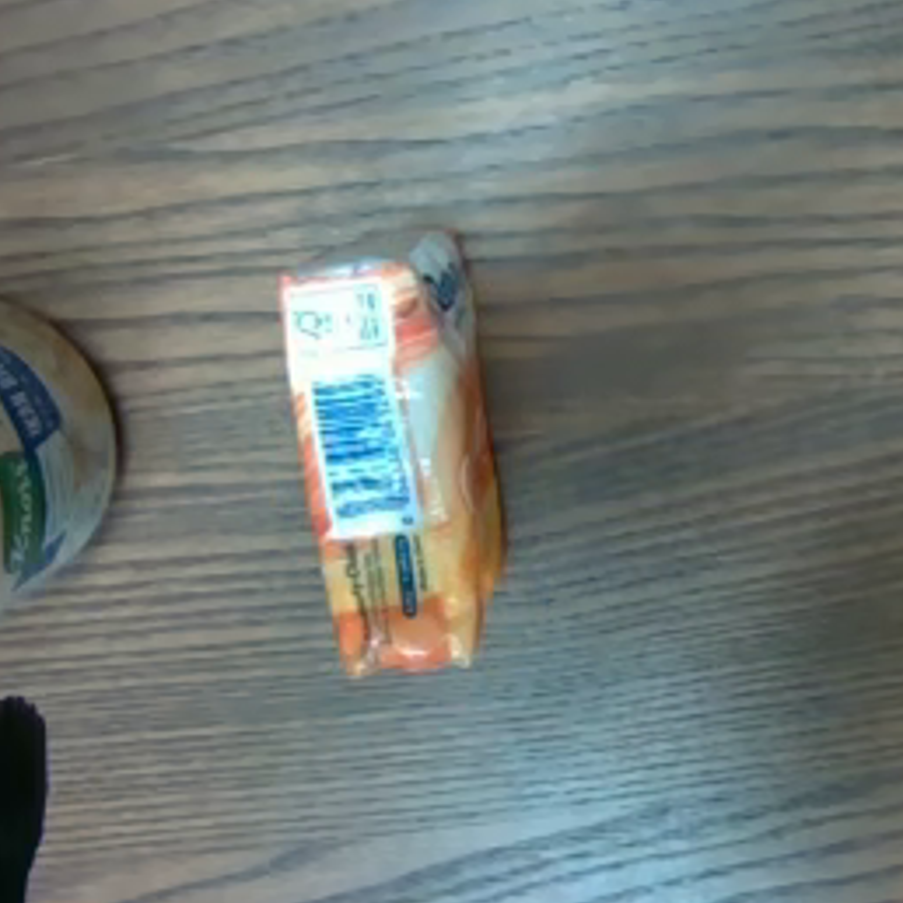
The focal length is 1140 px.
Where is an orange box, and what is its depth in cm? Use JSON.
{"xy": [376, 306], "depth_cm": 19.0}
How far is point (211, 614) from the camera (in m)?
0.254
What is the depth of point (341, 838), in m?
0.262
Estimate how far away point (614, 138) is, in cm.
23.8
